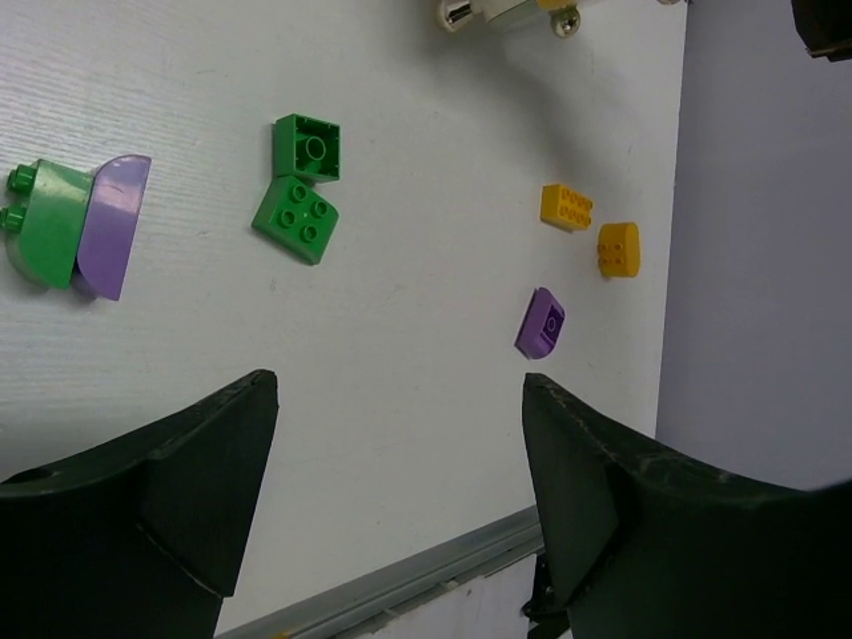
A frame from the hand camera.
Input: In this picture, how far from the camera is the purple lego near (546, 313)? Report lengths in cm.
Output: 48.6 centimeters
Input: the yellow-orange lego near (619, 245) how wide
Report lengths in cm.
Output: 4.9 centimeters
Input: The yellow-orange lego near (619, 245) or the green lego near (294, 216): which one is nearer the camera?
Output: the green lego
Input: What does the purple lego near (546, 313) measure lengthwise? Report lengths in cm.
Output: 6.3 centimeters
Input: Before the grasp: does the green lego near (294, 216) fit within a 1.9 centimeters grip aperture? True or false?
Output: false
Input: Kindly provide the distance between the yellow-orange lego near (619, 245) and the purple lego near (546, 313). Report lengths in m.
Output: 0.162 meters
